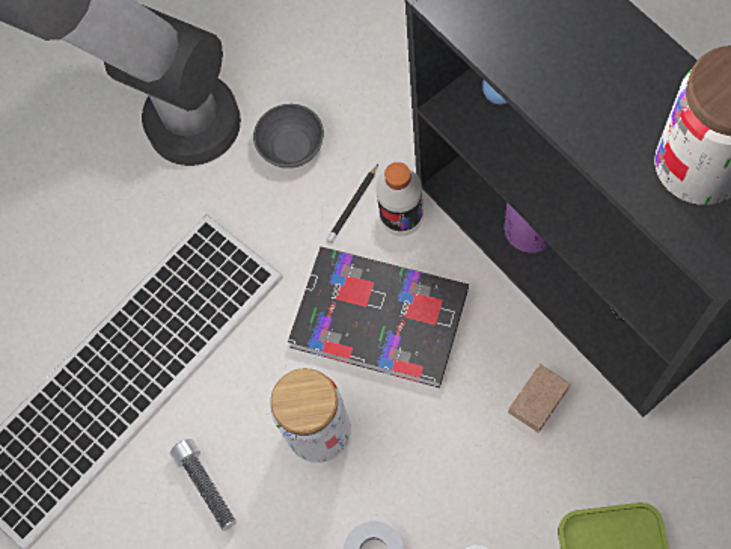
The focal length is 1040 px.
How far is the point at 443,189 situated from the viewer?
1318 mm

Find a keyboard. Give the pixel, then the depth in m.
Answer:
(115, 382), 1.247 m

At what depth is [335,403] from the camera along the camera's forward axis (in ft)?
3.574

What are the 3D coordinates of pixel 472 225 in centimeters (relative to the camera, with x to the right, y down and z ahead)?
(13.3, -6.1, 129.6)

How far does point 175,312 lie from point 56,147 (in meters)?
0.299

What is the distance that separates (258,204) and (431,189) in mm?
222

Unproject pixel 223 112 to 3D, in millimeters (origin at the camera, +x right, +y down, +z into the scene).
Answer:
(-181, -208, 1353)

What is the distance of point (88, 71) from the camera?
1.433 m

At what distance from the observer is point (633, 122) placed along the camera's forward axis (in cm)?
91.6

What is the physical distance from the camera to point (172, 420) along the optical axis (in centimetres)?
124.2

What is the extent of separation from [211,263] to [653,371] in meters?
0.550

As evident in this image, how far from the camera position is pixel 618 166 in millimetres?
901

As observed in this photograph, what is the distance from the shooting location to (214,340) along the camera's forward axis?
126.1 cm

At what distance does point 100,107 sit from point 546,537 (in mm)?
799

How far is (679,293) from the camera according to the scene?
1048mm

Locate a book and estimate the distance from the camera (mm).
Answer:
(379, 315), 1248 mm
